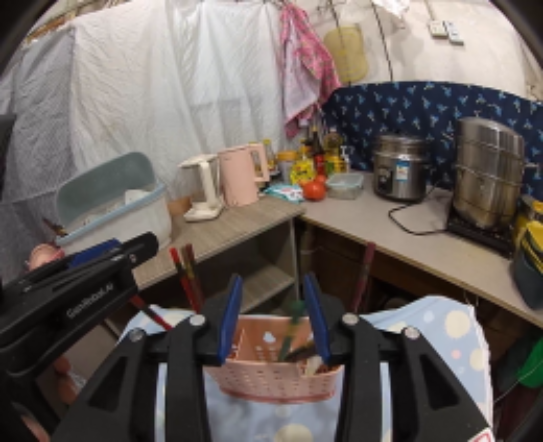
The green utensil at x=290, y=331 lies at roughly 23.4 centimeters from the camera.
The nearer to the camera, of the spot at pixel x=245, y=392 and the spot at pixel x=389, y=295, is the spot at pixel x=245, y=392.
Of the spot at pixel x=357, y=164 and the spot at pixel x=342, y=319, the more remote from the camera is the spot at pixel x=357, y=164.
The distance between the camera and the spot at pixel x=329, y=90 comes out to 100.5 centimeters.
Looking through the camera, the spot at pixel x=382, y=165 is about 70.7 centimeters away.
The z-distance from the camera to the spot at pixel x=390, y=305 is 84.7 centimeters.
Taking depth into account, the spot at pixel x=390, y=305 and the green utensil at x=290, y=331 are 85.0 centimeters apart.
